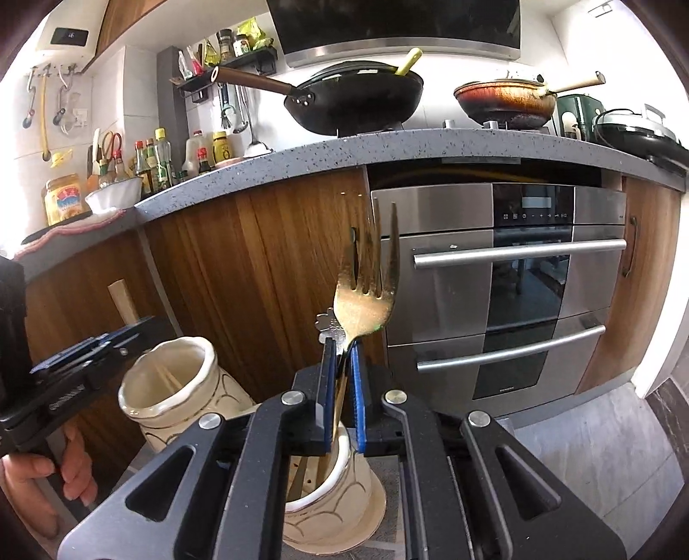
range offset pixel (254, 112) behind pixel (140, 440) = 47.8 cm.
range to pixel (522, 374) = 50.2 cm.
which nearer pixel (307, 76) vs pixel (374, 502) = Pixel (374, 502).
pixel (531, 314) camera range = 43.7 cm.
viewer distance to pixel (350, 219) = 40.5 cm.
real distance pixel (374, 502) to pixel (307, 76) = 112.1 cm.
